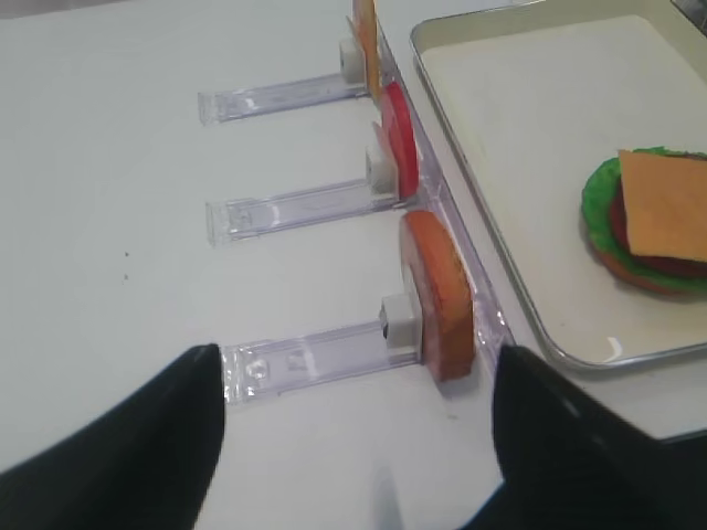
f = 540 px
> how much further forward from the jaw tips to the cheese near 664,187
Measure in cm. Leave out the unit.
23.2
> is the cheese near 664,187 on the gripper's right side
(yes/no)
Yes
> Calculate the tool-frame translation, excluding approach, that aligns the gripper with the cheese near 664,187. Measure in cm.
right by 19.9; down by 2.5
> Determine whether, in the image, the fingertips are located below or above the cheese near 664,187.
Below
